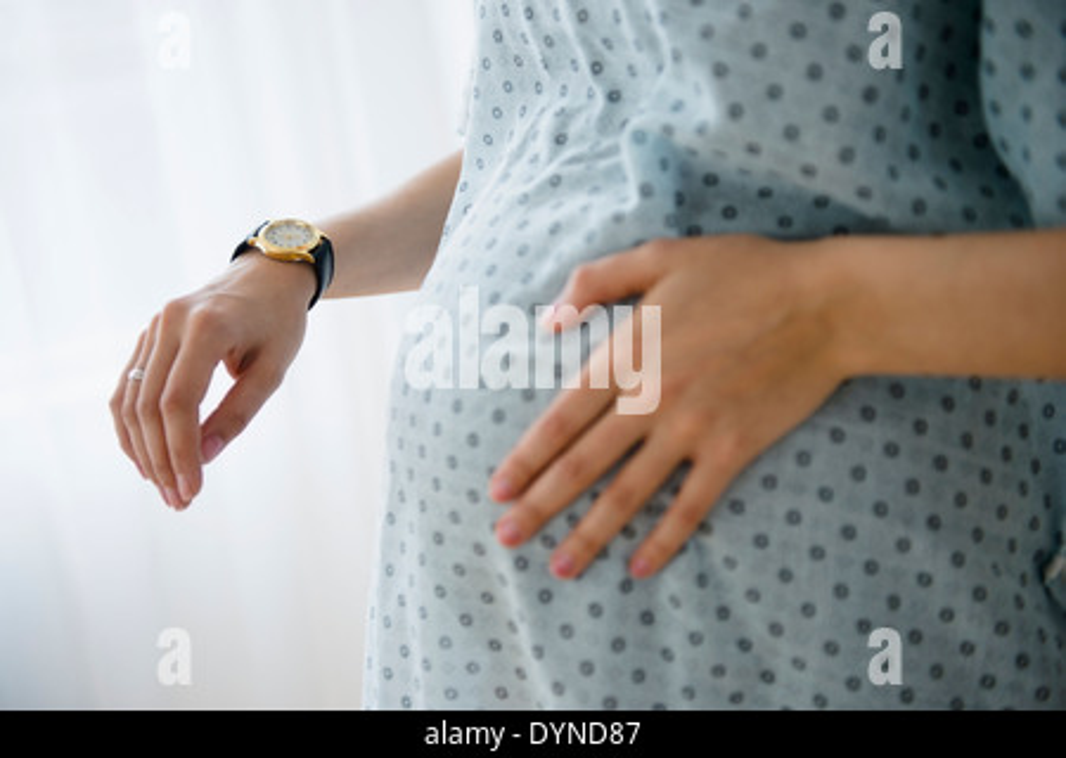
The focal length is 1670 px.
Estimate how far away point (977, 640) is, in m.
0.78
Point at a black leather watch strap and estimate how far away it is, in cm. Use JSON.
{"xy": [318, 254], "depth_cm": 98.1}
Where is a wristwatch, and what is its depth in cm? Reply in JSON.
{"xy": [294, 249], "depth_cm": 97.2}
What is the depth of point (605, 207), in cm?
81.4
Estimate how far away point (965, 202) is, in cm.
78.8
